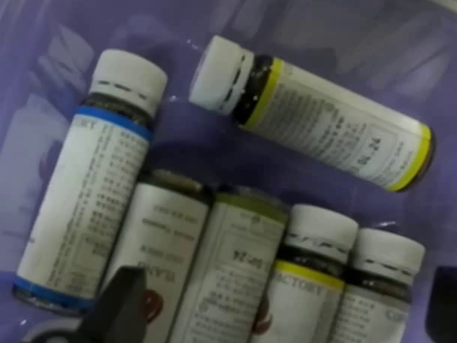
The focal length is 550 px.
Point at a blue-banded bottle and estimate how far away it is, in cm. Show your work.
Position in the image: (83, 195)
Edge pixels: (47, 308), (138, 56)
Apparent size = √((138 - 47)² + (308 - 56)²) = 268 px
True size ≈ 7.8 cm
Distance from the camera = focal length × true size / apparent size = 550 × 7.8 / 268 = 16.0 cm
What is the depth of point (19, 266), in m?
0.159
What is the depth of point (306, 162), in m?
0.188
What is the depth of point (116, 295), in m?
0.127
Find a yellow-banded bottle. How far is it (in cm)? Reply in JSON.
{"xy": [331, 120], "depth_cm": 17.1}
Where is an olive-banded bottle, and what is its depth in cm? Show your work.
Position in the image: (228, 293)
Edge pixels: (189, 275), (261, 299)
Apparent size = √((261 - 189)² + (299 - 275)²) = 76 px
True size ≈ 2.2 cm
Distance from the camera = focal length × true size / apparent size = 550 × 2.2 / 76 = 15.9 cm
